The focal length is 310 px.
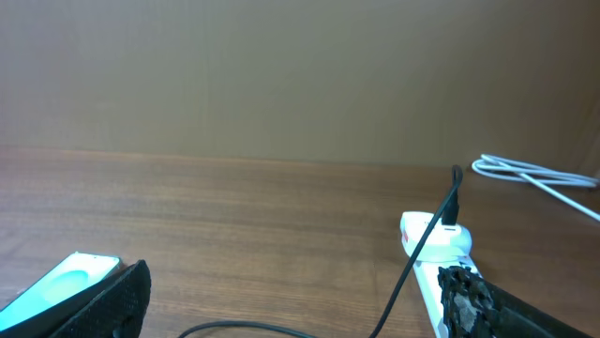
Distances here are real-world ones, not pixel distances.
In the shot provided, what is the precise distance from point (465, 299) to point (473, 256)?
0.363 meters

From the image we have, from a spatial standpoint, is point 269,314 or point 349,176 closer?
point 269,314

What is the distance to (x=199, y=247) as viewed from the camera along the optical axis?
0.393m

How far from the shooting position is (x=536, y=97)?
0.564 meters

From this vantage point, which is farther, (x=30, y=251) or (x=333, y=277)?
(x=30, y=251)

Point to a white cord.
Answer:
[534, 174]

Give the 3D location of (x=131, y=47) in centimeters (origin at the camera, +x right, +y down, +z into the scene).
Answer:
(-31.7, -23.1, 57.9)

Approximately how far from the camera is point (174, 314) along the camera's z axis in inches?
11.79

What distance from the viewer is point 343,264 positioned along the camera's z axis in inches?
14.55

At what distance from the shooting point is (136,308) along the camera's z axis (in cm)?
8.7

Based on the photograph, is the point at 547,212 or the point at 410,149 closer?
the point at 547,212

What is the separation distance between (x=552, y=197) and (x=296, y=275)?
49.2cm

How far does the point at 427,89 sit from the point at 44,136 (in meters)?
0.822

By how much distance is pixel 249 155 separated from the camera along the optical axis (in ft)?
2.159

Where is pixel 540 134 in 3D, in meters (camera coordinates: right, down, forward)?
(0.481, -0.066, 0.595)

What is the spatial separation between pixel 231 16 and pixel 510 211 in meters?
0.578

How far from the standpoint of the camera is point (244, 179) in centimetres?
56.8

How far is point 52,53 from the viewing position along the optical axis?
595mm

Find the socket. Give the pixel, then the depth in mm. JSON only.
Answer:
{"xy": [436, 245], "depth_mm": 329}
